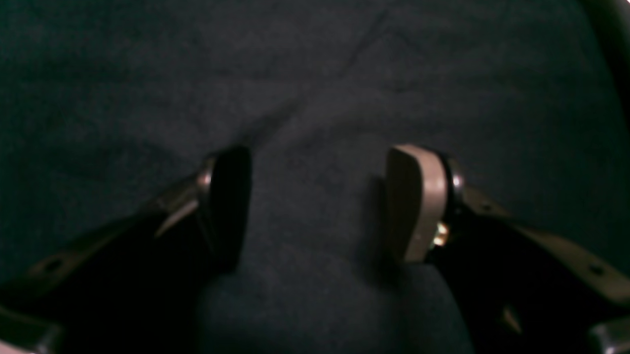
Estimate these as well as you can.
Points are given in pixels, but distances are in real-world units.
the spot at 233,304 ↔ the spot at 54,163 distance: 8.9 cm
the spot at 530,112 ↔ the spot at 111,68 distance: 21.1 cm
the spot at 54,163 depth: 10.9 cm
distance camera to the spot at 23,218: 10.3 cm
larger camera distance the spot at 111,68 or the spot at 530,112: The spot at 530,112
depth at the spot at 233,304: 10.1 cm
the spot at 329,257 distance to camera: 10.9 cm
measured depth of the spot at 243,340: 9.8 cm
